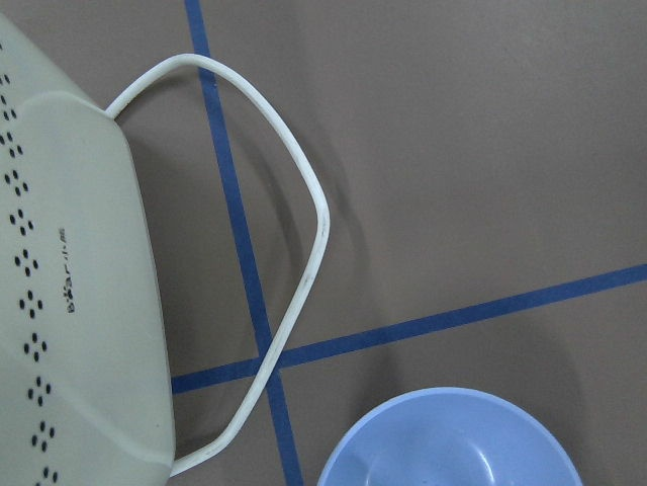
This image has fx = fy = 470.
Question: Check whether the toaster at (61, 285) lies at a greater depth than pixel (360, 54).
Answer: no

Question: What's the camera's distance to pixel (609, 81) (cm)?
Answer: It's 31.5 centimetres away.

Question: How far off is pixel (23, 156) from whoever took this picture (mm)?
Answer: About 162 millimetres.

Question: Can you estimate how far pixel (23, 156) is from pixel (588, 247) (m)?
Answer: About 0.308 metres.

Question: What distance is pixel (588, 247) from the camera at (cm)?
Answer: I'd estimate 30.0 centimetres.

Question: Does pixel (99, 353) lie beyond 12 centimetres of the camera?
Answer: yes

